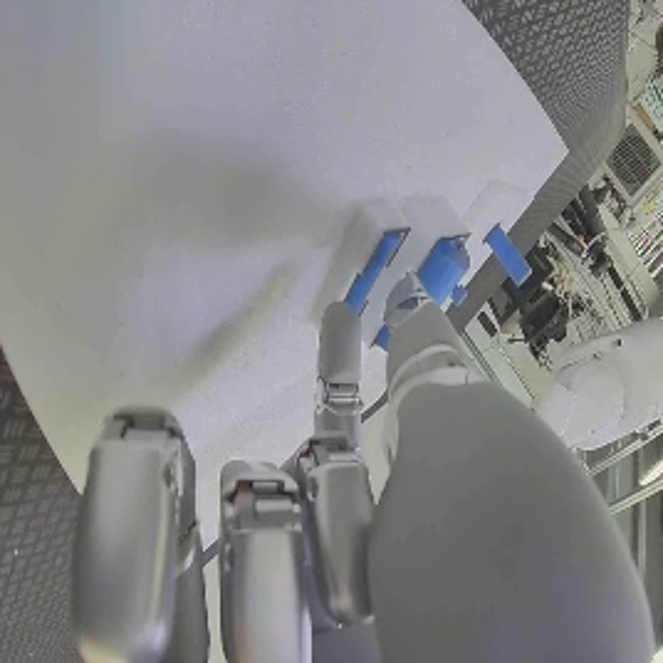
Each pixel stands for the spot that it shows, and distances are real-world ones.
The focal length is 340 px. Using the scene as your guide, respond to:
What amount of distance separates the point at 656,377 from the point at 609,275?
45.1 centimetres

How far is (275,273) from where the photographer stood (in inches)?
4.63

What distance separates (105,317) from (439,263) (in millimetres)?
130

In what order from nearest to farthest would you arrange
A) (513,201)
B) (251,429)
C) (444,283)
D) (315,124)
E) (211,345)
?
(315,124), (211,345), (444,283), (251,429), (513,201)

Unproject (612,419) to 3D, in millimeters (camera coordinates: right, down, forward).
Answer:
(319, 66, 286)

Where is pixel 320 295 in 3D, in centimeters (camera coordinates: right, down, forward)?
(-0.5, -1.3, 15.0)

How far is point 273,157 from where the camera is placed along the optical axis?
8.4cm

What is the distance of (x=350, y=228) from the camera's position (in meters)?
0.131

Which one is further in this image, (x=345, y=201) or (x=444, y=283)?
(x=444, y=283)

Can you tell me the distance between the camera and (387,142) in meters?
0.109

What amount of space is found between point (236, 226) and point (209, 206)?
0.038 ft

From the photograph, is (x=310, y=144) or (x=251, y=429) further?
(x=251, y=429)

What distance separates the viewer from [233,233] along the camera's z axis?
0.302 ft

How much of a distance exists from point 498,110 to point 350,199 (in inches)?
3.45

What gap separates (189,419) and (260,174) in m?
0.088

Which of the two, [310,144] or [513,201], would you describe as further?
[513,201]

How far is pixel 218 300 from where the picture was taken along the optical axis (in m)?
0.105

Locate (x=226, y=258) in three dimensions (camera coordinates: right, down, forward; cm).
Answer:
(-3.0, -1.7, 9.6)

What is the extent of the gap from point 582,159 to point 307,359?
411 mm

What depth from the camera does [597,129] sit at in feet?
0.946

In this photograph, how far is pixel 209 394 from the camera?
0.135 metres

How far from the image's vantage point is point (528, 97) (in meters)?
0.148

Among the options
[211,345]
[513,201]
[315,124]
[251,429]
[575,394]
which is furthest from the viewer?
[575,394]
